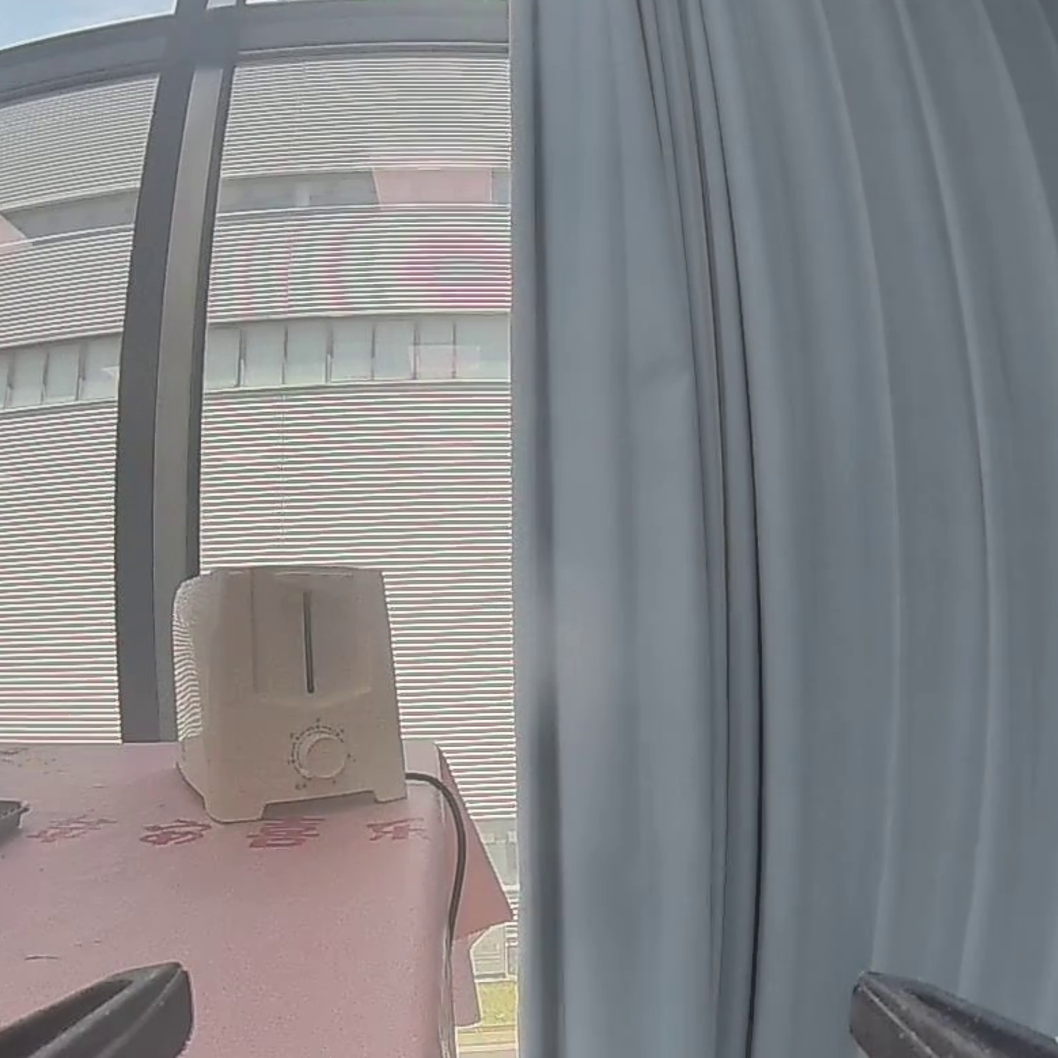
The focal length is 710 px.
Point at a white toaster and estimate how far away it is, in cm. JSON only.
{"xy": [287, 696], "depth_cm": 44.0}
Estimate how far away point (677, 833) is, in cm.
84.3
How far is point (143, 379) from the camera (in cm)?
95.4
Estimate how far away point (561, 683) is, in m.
0.869
